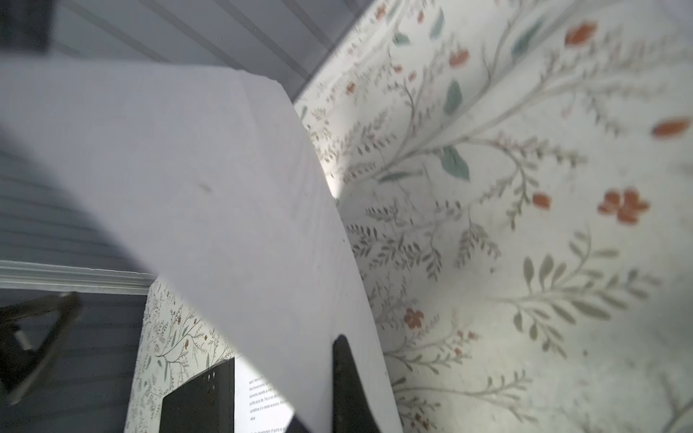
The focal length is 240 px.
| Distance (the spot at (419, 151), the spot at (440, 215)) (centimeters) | 5.8 |
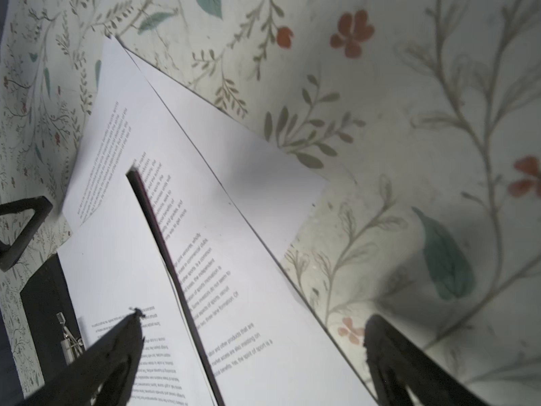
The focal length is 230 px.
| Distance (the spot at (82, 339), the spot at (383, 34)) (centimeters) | 40.0 |
